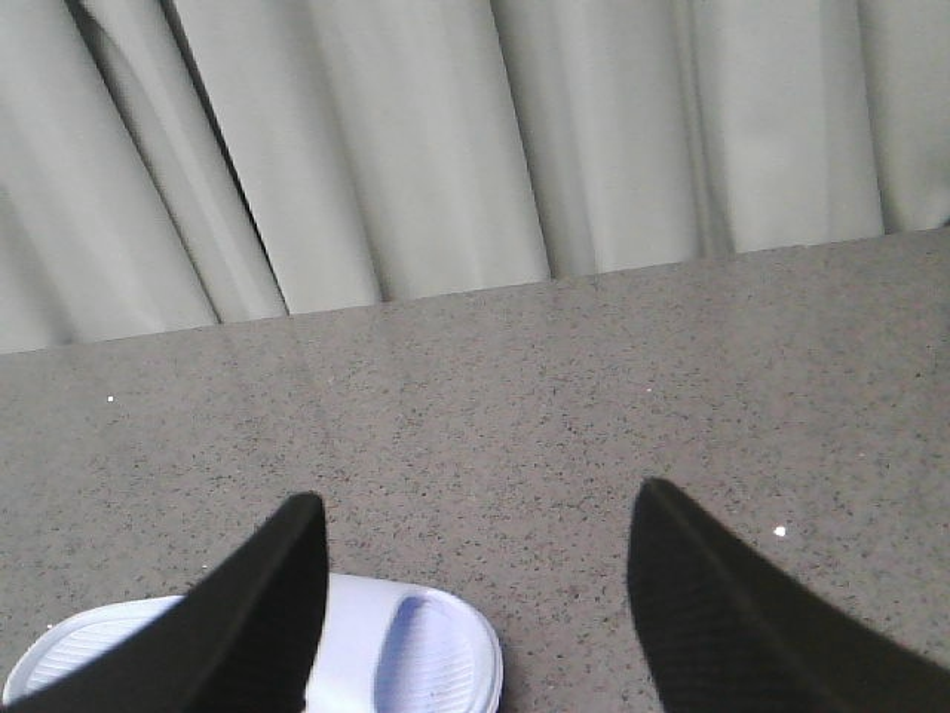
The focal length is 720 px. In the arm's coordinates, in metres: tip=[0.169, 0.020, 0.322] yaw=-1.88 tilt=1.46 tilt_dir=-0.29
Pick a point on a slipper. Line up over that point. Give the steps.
Slipper: pixel (404, 646)
Going straight down, the gripper lands: below the picture
Offset right in the picture ≈ -0.074 m
Offset up in the picture ≈ 0.146 m
Picture right, in the arm's axes = (cos(yaw), sin(yaw)) = (cos(-1.88), sin(-1.88)) = (-0.304, -0.953)
Picture up, in the arm's axes = (-sin(yaw), cos(yaw)) = (0.953, -0.304)
Move = offset right × picture right + offset up × picture up = -0.074 × (-0.304, -0.953) + 0.146 × (0.953, -0.304) = (0.162, 0.026) m
Goal = tip + move = (0.169, 0.020) + (0.162, 0.026) = (0.331, 0.046) m
Length of the move = √(0.162² + 0.026²) = 0.164 m
Lined up before the move (within 0.02 m)? 0.164 ≥ 0.02, so no
